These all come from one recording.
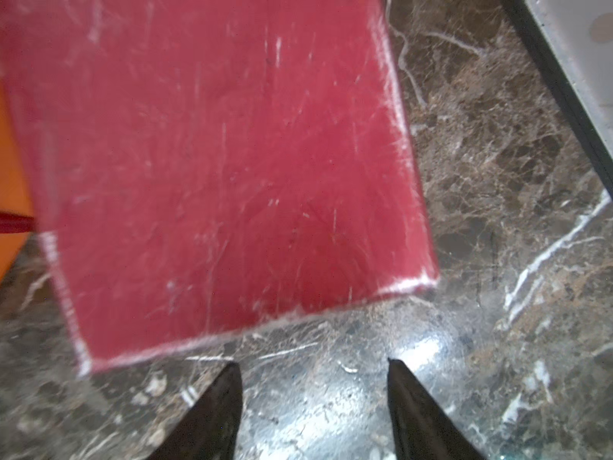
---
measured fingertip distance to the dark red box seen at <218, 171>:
7.6cm.
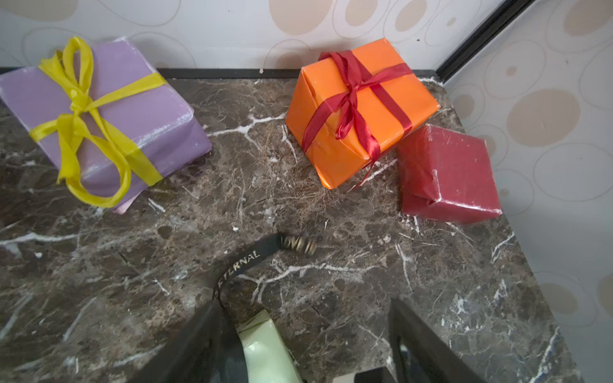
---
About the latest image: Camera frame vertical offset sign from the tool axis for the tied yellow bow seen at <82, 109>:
Up.
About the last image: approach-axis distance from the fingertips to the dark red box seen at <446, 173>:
24.8cm.
